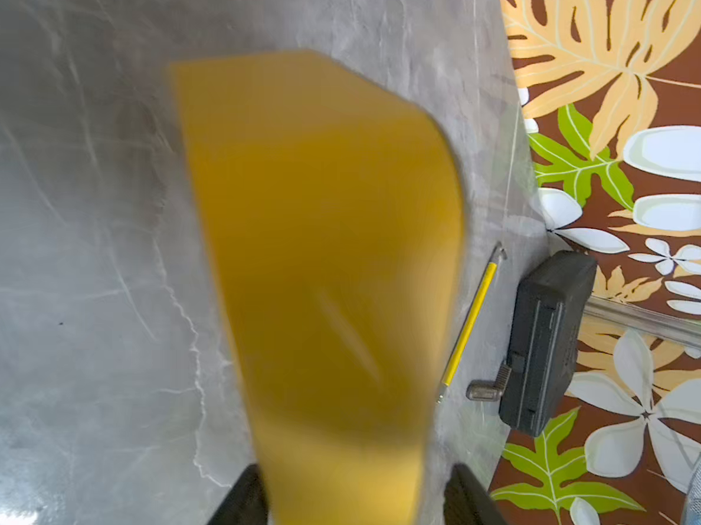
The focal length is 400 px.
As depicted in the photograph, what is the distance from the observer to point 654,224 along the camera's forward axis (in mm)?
538

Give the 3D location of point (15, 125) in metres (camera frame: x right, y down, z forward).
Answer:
(-0.107, -0.041, 0.129)

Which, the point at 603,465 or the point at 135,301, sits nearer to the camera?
the point at 135,301

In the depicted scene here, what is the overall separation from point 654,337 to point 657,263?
0.707ft

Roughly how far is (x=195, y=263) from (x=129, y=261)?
2.9 centimetres

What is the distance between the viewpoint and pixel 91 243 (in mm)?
152

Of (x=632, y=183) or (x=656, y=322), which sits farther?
(x=656, y=322)

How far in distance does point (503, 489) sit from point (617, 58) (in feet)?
2.27

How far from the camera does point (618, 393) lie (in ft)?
2.39

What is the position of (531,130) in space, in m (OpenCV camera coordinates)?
(0.230, -0.158, 0.503)

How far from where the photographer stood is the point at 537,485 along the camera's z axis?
0.72m

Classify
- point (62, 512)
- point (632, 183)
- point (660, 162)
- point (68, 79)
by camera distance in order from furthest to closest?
point (632, 183), point (660, 162), point (62, 512), point (68, 79)

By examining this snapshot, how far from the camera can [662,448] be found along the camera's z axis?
66.1 centimetres

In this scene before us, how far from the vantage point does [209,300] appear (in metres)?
0.20

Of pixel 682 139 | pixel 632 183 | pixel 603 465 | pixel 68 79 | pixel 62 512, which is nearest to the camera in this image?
pixel 68 79

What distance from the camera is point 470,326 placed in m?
0.44

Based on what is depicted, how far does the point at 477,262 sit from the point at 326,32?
293mm

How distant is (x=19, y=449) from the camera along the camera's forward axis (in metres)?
0.15

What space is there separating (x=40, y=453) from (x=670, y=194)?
624 millimetres

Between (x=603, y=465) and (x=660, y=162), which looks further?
(x=603, y=465)

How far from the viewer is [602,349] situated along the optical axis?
2.541 feet

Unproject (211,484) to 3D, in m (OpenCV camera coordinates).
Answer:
(-0.078, 0.117, 0.224)

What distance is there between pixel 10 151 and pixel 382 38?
0.20 metres
